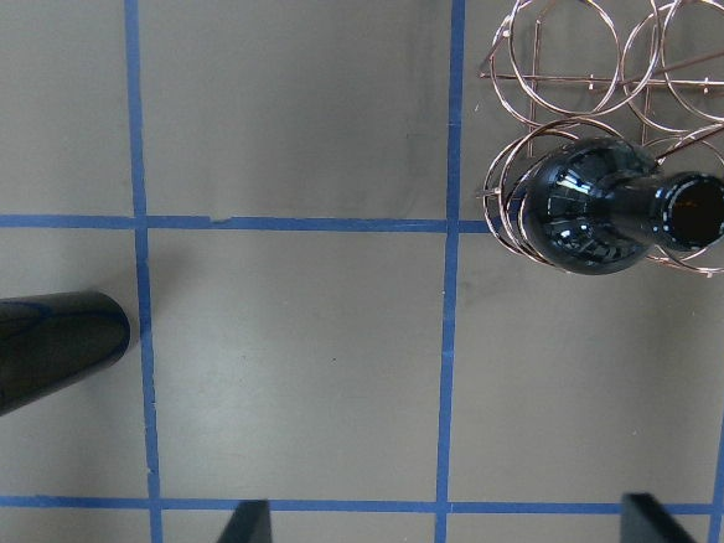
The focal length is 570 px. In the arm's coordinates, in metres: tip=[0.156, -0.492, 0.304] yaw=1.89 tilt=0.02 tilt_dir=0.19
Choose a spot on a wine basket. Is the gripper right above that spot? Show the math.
Wine basket: at (646, 77)
Going straight down, the gripper lands at: (416, 326)
Error right in the picture ≈ 0.136 m
Error up in the picture ≈ 0.166 m
Picture right, in the arm's axes = (cos(yaw), sin(yaw)) = (cos(1.89), sin(1.89)) = (-0.314, 0.949)
Picture up, in the arm's axes = (-sin(yaw), cos(yaw)) = (-0.949, -0.314)
Move = error right × picture right + error up × picture up = 0.136 × (-0.314, 0.949) + 0.166 × (-0.949, -0.314) = (-0.200, 0.077) m
Target = tip + move = (0.156, -0.492) + (-0.200, 0.077) = (-0.044, -0.415) m
Distance to move = √((-0.200)² + 0.077²) = 0.214 m
Lined up (within 0.02 m)? 0.214 ≥ 0.02, so no
